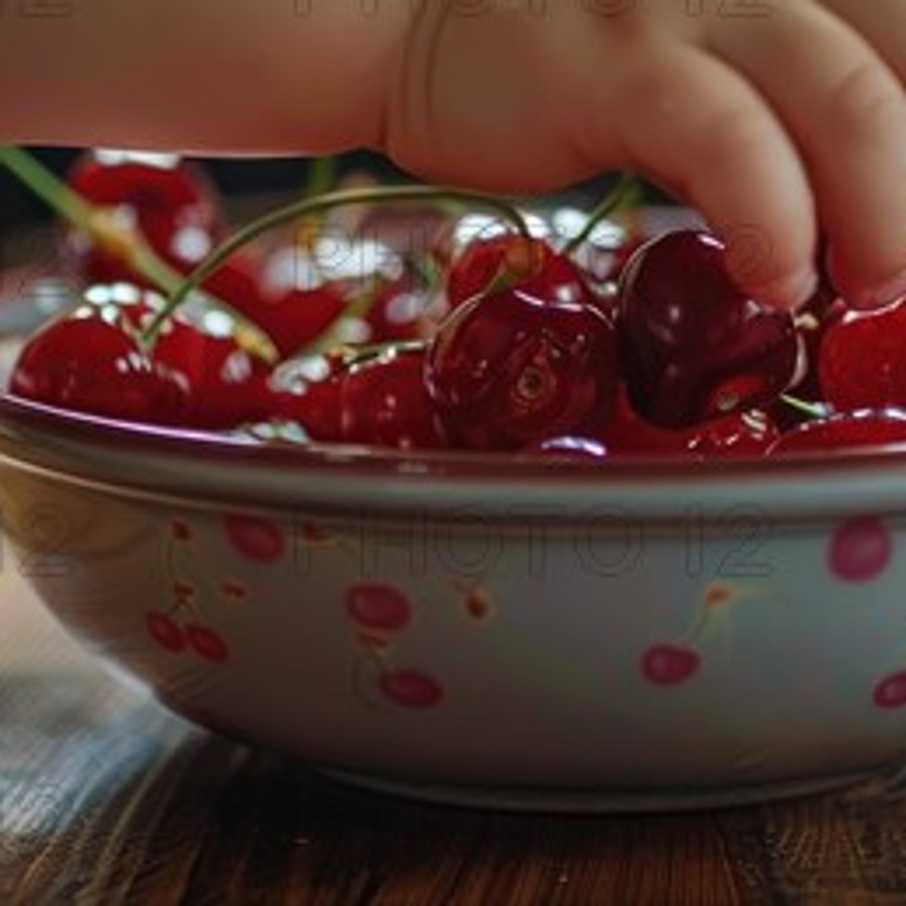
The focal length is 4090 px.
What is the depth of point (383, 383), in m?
0.589
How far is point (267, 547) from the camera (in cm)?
54.9
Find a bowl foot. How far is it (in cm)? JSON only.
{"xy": [596, 795], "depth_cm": 56.8}
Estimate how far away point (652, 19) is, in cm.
53.5
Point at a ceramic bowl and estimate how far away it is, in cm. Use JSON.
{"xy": [592, 582], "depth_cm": 54.1}
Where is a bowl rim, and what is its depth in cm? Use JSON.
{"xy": [557, 477], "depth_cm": 53.0}
